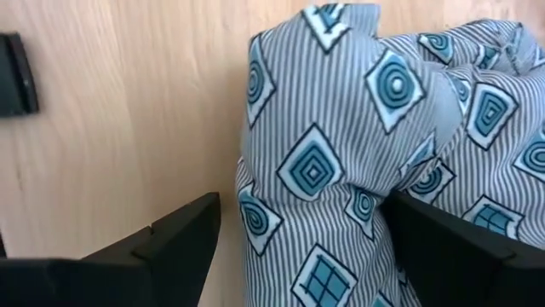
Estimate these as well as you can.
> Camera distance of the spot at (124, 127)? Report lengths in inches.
4.1
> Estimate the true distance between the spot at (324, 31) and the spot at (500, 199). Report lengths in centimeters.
8.2
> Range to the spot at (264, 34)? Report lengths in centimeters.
7.3
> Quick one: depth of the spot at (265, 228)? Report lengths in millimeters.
78
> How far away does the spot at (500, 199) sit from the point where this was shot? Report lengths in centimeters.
9.3
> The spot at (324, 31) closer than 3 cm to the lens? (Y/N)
N
